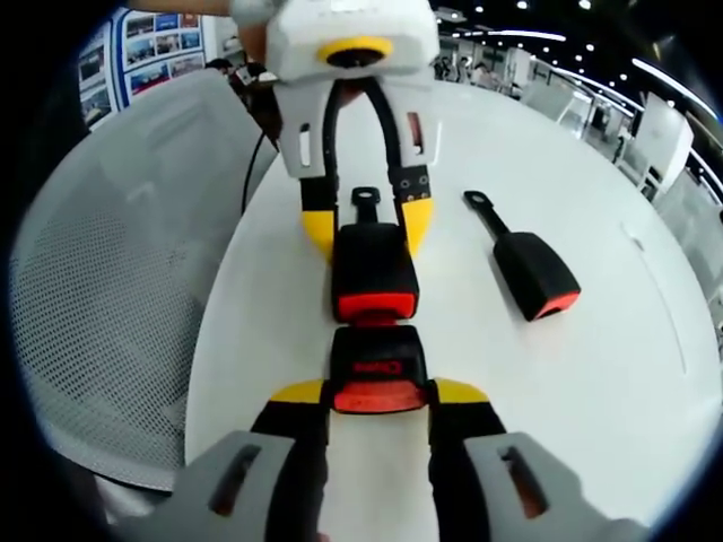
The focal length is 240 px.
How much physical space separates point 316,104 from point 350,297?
0.367 ft

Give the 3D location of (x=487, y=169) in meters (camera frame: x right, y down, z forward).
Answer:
(0.165, -0.150, 0.281)

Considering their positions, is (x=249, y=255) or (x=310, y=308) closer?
(x=310, y=308)

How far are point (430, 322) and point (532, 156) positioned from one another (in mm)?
426

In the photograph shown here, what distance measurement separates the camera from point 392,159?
134 millimetres

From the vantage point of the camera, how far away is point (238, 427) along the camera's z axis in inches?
4.27

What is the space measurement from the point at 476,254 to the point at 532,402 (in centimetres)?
12.5

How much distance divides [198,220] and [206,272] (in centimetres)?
5.5

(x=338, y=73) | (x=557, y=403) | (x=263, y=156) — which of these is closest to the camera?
(x=338, y=73)

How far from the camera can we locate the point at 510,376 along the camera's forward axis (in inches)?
4.93

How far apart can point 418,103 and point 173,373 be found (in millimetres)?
250

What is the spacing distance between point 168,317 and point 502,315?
25.7cm

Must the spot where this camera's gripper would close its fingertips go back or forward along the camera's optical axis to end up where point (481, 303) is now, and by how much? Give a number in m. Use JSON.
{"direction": "forward", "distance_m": 0.033}

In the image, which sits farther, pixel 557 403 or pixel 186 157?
pixel 186 157

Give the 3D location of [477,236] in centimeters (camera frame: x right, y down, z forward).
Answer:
(9.7, -3.7, 19.9)

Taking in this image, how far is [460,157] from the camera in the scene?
29.9 cm

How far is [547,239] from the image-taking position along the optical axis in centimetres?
19.9

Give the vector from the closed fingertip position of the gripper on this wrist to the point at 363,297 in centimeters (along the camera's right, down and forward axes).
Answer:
(-0.7, -5.1, 0.4)

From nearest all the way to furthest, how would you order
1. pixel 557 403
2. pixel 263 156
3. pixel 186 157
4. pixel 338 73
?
pixel 338 73 < pixel 557 403 < pixel 186 157 < pixel 263 156

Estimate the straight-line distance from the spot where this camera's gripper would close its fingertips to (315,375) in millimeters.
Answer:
36

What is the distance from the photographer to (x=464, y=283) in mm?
169

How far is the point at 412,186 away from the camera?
13.9cm

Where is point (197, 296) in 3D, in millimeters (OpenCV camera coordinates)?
(-156, 17, 177)

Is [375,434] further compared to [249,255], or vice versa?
[249,255]

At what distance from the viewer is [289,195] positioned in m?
0.240

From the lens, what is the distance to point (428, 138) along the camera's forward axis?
12.2cm

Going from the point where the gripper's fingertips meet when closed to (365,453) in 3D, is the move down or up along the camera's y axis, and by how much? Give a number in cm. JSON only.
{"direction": "down", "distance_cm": 3.3}
